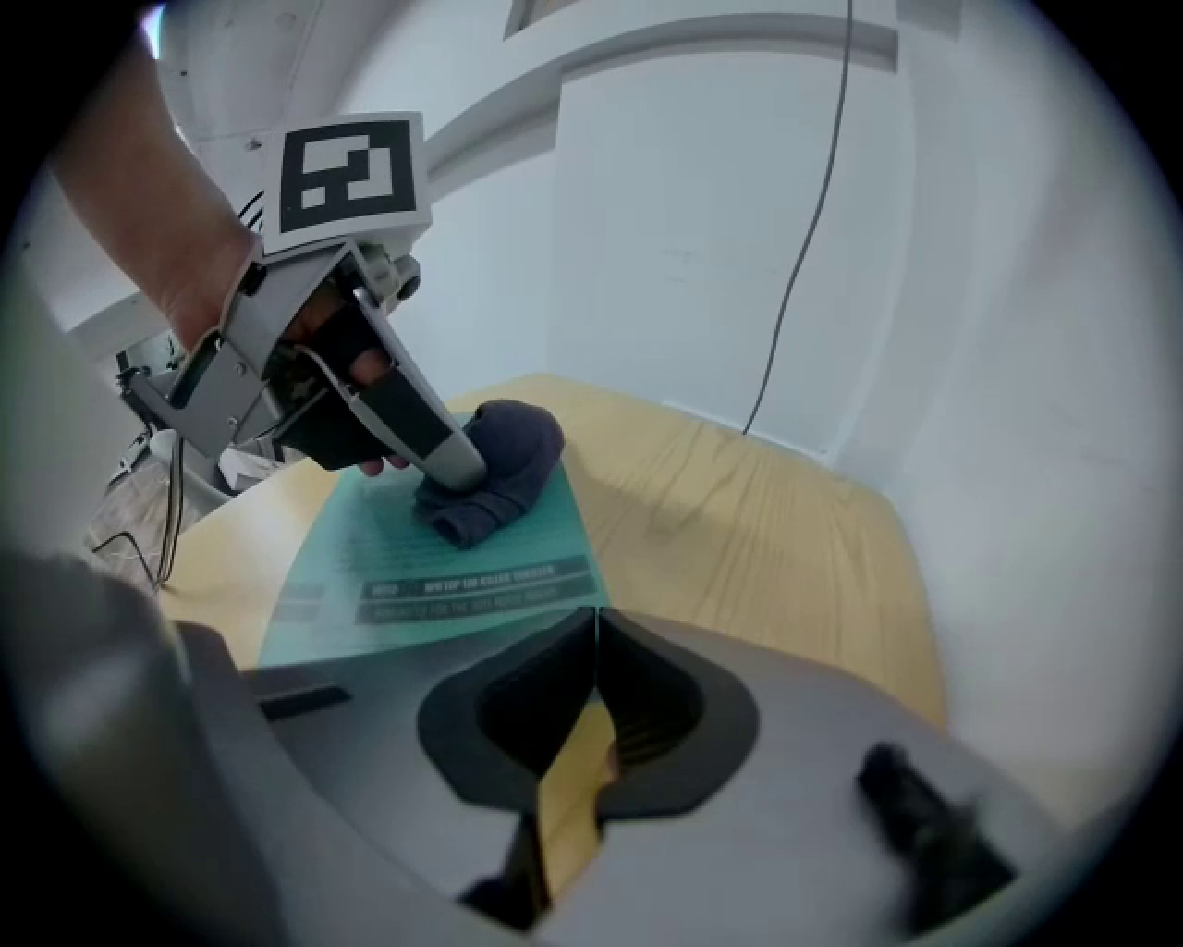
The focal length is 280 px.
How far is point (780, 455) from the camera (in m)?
0.331
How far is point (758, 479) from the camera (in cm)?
27.7
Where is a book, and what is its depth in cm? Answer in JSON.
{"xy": [437, 555], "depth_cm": 12.9}
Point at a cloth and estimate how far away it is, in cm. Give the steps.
Position in the image: (496, 463)
Edge pixels: (443, 538), (542, 409)
Size in pixels = sqrt((542 - 443)**2 + (538 - 409)**2) = 163 px
Real size ~ 9.5 cm
Distance from the camera = focal length * real size / size in pixels = 280 * 9.5 / 163 = 16.3 cm
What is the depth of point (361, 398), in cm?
9.1
